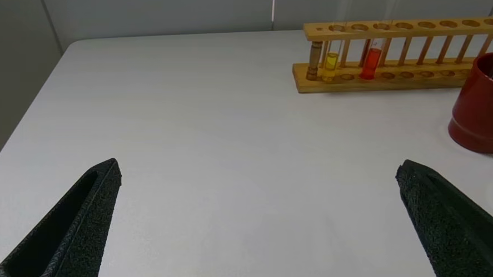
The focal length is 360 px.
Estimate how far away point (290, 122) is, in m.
0.461
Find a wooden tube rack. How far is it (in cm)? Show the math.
Location: (422, 72)
Endpoints: (405, 20), (407, 88)
Span in pixels = √((407 − 405)² + (88 − 20)²) = 68 px
Real span ≈ 9.2 cm
Distance from the camera = focal length × real span / span in pixels = 360 × 9.2 / 68 = 48.7 cm
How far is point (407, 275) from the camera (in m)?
0.310
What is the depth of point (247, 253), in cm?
33.2
